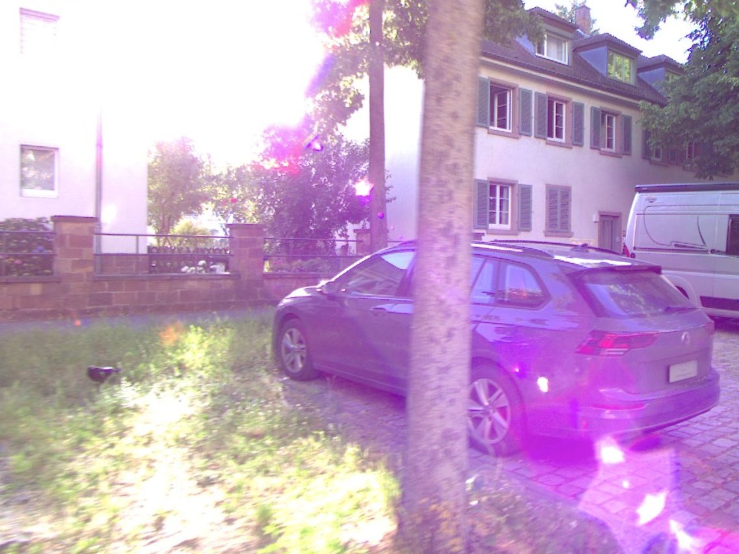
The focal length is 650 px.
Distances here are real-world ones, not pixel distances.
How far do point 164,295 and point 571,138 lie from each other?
1416 centimetres

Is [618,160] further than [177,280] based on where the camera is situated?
Yes

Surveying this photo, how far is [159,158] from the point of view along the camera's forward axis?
66.5ft

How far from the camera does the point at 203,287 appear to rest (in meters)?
12.0

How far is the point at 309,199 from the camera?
17155mm

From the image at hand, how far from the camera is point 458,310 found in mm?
4818

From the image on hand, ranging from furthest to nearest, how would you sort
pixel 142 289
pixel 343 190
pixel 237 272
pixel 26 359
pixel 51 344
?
pixel 343 190 > pixel 237 272 > pixel 142 289 > pixel 51 344 > pixel 26 359

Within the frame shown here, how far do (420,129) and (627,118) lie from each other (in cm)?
932

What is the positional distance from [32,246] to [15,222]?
529 mm

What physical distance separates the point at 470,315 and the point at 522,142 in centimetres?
1542

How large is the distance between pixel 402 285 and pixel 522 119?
583 inches

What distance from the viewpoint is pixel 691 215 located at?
10.9m

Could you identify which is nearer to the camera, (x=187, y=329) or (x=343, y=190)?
(x=187, y=329)

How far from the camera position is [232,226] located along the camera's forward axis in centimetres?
1256

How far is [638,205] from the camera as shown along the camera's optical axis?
1178cm

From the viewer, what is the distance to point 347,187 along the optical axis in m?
16.3

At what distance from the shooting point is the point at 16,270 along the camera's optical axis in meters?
12.6

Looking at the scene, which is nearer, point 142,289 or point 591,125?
point 142,289

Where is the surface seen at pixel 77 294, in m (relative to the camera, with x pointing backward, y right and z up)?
(-10.73, -4.65, -0.27)

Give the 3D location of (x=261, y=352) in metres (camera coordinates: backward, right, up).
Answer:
(-7.18, -1.16, -0.79)

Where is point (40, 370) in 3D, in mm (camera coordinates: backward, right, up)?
(-6010, -2902, -791)

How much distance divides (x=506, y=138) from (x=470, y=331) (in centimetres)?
1496

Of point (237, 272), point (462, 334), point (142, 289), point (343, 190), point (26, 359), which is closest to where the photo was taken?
point (462, 334)
